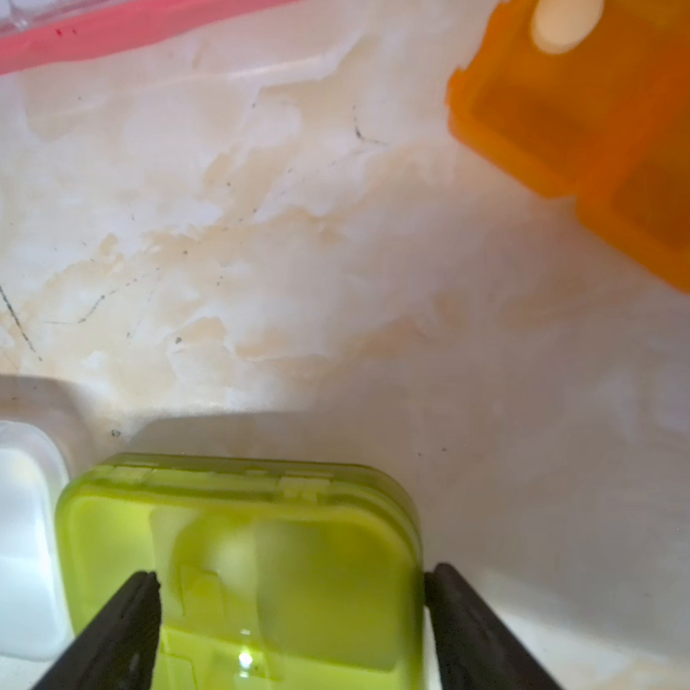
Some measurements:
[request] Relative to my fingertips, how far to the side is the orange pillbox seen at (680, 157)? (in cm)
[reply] Right by 6.8 cm.
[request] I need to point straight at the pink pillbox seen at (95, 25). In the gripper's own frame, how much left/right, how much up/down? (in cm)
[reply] Left by 4.8 cm and up by 10.9 cm.
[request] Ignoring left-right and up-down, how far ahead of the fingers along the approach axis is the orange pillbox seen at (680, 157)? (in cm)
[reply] Around 2.0 cm.
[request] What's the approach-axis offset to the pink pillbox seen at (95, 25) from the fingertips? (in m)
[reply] Around 0.059 m.
